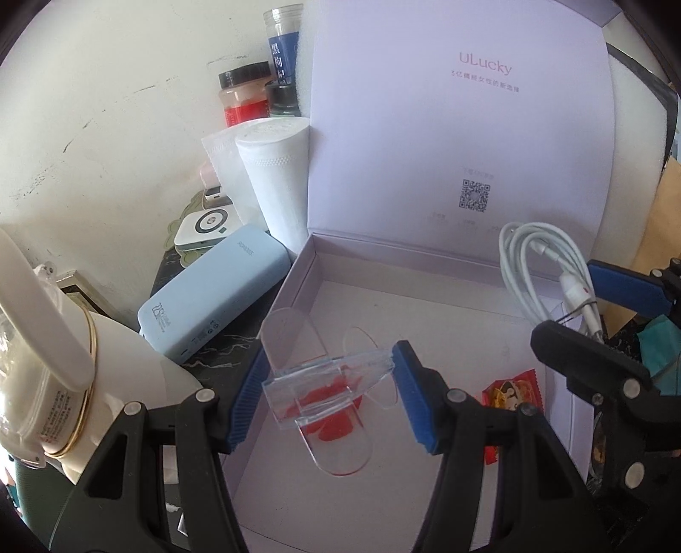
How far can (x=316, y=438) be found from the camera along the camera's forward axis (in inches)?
5.93

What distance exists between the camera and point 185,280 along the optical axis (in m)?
0.213

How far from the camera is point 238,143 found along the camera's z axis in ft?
0.530

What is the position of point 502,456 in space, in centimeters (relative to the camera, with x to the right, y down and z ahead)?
(5.3, 5.7, 5.3)

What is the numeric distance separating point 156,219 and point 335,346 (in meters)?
0.396

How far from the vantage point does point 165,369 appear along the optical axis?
0.120m

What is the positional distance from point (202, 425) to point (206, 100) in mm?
357

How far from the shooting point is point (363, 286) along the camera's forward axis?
22.0cm

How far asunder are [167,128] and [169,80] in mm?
73

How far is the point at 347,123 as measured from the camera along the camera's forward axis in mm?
148

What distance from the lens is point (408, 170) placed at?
150 millimetres

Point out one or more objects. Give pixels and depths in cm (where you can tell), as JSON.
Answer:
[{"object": "open box", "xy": [307, 272], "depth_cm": 19.6}, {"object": "clear stand", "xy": [324, 383]}]

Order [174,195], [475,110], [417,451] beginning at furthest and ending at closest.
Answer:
[174,195] > [417,451] > [475,110]

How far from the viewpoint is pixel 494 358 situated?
0.171 meters

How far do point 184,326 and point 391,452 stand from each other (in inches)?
7.09

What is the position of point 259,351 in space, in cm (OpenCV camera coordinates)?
(-2.8, 3.0, 9.6)

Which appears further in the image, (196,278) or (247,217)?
(247,217)

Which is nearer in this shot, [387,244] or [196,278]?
[387,244]
